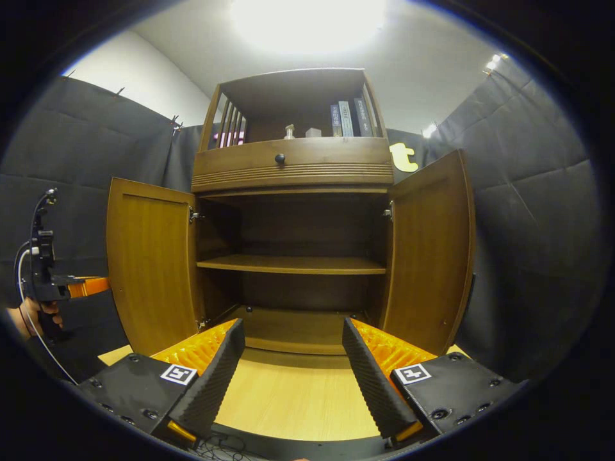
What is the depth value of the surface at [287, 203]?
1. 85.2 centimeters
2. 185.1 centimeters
1. 85.2 centimeters
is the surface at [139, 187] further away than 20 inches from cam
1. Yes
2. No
2. No
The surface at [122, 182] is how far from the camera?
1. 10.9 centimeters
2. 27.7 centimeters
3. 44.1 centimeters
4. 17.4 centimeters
2. 27.7 centimeters
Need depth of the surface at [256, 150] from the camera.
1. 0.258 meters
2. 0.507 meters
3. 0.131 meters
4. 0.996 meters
2. 0.507 meters
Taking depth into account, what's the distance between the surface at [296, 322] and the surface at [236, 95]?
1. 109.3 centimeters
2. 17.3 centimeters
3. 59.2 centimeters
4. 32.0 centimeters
1. 109.3 centimeters
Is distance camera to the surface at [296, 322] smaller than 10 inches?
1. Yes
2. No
2. No
